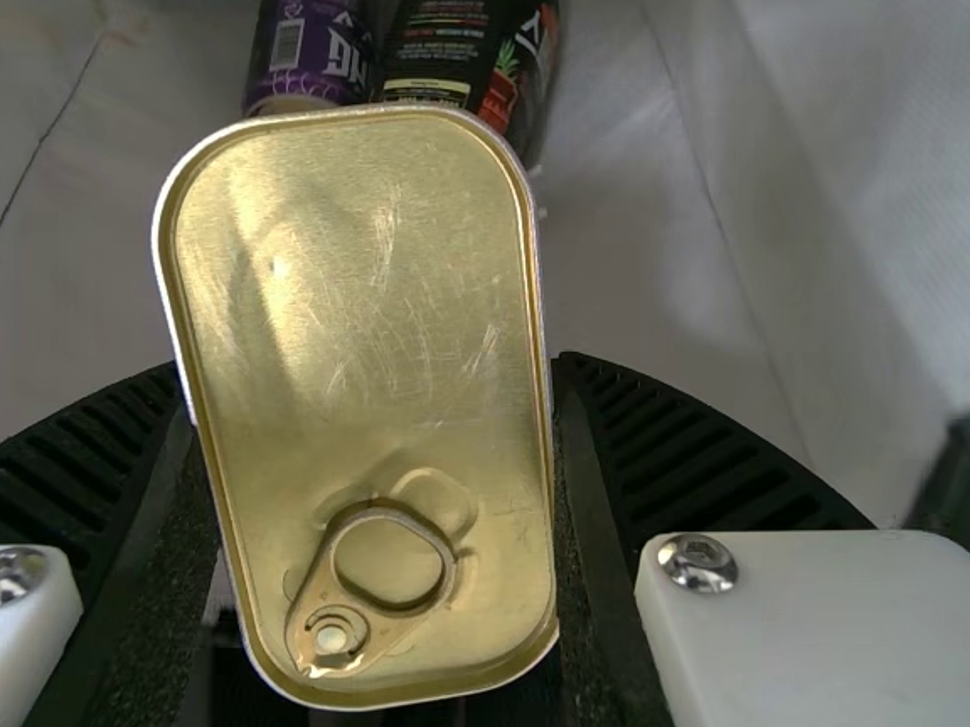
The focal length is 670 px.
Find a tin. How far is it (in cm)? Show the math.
Position in the image: (354, 308)
Endpoints: (196, 426), (547, 387)
Size in pixels = √((547 − 196)² + (426 − 387)²) = 353 px
Physical size ≈ 5.4 cm
Distance from the camera = focal length × physical size ÷ size in pixels = 670 × 5.4 ÷ 353 = 10.2 cm
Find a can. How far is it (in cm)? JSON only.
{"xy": [312, 5], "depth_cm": 27.5}
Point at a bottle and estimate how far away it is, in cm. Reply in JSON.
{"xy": [472, 22], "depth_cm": 25.9}
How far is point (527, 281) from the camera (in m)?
0.102
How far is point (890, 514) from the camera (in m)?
0.232
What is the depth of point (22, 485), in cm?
8.0
